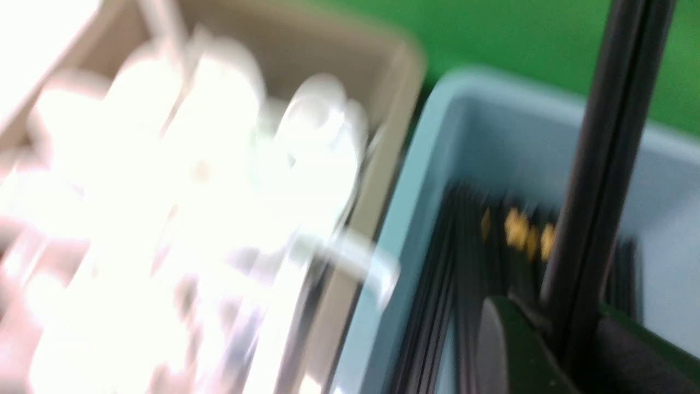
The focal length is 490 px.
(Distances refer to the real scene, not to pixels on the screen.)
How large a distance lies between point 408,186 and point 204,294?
5.24 inches

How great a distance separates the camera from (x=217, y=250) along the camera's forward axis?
0.27 m

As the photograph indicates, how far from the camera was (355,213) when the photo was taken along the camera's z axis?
0.951ft

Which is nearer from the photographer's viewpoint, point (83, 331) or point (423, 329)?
point (83, 331)

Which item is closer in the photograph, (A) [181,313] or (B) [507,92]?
(A) [181,313]

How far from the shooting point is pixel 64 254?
0.864 feet

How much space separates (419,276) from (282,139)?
0.449 ft

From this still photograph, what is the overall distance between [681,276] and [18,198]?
0.42 m

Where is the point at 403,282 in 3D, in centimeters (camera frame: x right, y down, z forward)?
(2.8, 4.9, 31.8)

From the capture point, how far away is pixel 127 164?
0.27 metres

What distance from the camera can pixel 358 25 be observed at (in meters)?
0.35

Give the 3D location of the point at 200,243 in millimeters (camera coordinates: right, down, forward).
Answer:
(-87, 21, 271)

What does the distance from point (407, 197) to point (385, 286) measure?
58mm

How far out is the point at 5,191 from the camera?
265mm

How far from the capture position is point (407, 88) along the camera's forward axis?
0.34m

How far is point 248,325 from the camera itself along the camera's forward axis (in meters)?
0.27

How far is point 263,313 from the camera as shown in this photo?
270 millimetres

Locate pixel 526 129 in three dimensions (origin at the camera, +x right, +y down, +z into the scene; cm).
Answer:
(11.7, -5.4, 35.2)

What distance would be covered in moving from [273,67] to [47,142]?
0.545 feet

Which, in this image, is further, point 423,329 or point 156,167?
point 423,329

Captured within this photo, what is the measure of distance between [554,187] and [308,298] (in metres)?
0.22
